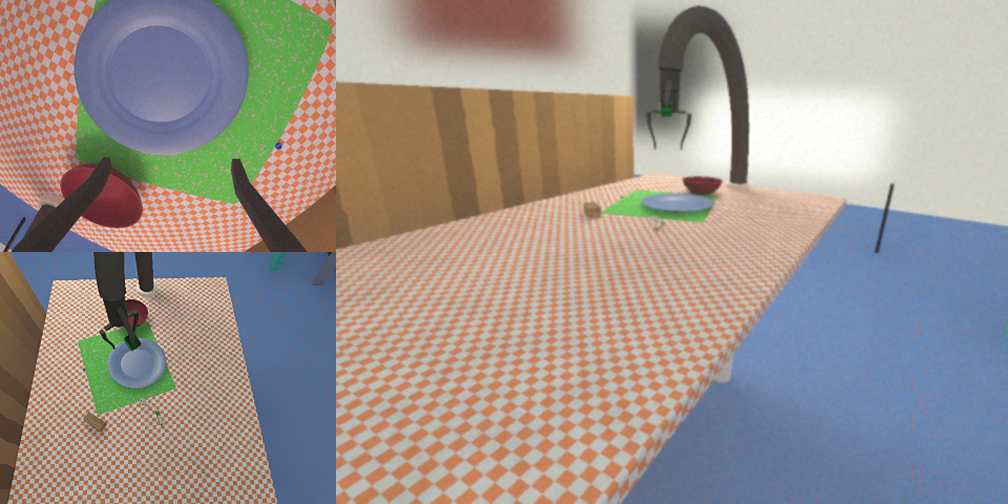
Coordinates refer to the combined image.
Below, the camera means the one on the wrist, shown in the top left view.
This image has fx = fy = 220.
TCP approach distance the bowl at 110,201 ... 0.160 m.
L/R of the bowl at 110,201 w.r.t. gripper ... Left.
